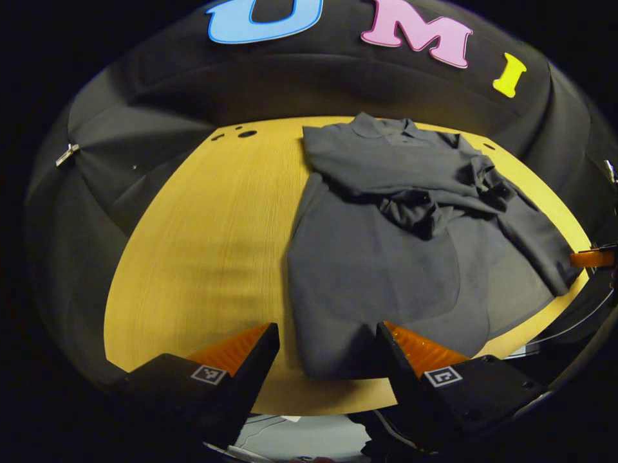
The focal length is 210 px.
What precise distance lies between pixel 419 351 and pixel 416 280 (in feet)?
0.353

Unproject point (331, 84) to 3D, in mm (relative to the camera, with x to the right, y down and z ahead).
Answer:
(49, -472, 438)

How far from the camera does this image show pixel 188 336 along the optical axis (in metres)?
0.154

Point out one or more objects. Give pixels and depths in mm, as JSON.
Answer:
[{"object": "dark grey garment", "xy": [382, 256], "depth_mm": 200}, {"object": "yellow wooden table", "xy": [208, 244], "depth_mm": 233}]

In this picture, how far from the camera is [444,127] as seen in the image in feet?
1.830

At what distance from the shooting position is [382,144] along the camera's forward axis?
0.401 meters

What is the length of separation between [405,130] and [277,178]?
39.6 centimetres

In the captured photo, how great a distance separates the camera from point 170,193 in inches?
12.87

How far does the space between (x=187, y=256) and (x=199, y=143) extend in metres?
0.549

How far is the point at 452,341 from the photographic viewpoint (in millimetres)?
125

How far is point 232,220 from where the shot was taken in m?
0.258

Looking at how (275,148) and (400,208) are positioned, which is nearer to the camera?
(400,208)

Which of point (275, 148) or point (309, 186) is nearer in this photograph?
point (309, 186)

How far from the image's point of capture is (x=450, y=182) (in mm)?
236

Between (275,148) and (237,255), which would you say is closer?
(237,255)

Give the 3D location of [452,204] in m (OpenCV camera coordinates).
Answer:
(0.191, -0.044, 0.226)

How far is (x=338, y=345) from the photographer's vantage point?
0.459 feet

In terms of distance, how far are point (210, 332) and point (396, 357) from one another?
0.538 feet
